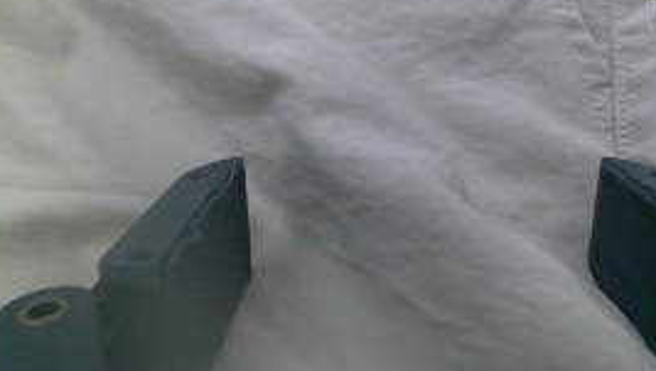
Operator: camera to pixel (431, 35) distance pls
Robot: about 12.2 cm
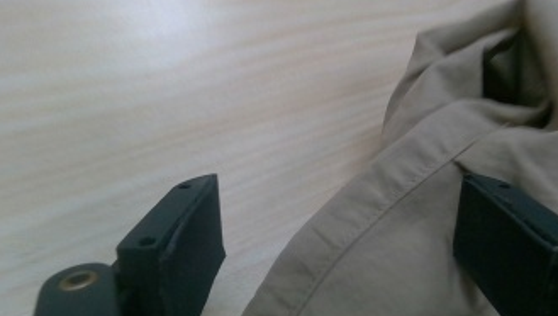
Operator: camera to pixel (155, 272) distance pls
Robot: about 6.7 cm
